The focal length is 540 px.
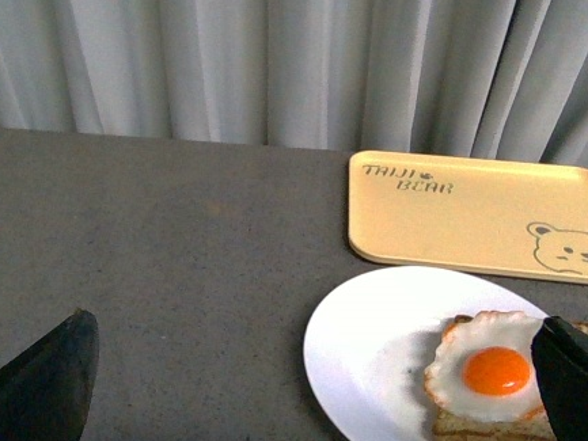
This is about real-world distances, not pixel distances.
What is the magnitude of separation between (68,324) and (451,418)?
0.319m

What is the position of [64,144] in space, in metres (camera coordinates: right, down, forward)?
(-0.320, -0.106, 0.735)

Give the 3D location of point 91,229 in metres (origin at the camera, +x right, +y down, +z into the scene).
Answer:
(-0.211, 0.010, 0.553)

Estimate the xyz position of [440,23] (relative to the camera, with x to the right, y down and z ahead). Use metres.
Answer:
(0.173, -0.234, 0.650)

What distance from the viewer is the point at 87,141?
74.6cm

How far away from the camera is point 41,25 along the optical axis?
675 mm

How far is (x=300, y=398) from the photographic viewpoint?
0.382 metres

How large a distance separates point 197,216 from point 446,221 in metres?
0.266

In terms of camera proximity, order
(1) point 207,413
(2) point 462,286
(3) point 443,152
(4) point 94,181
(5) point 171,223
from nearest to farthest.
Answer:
(1) point 207,413 < (2) point 462,286 < (5) point 171,223 < (4) point 94,181 < (3) point 443,152

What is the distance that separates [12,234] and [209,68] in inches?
12.12

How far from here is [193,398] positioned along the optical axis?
0.376 metres

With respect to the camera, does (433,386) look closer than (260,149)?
Yes

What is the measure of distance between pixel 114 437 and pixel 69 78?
50.7 cm

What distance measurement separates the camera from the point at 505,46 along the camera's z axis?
62.9 centimetres

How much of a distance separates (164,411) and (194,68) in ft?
1.462

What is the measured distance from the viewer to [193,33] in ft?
2.110

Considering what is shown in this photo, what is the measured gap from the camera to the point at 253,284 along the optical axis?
19.27 inches

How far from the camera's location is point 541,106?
66.3 centimetres

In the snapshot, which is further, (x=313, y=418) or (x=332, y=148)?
(x=332, y=148)

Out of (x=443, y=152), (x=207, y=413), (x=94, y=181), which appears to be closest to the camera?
(x=207, y=413)

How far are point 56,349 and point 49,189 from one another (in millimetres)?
599

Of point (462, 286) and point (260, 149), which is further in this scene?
point (260, 149)

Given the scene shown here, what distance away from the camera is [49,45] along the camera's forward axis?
0.689 metres
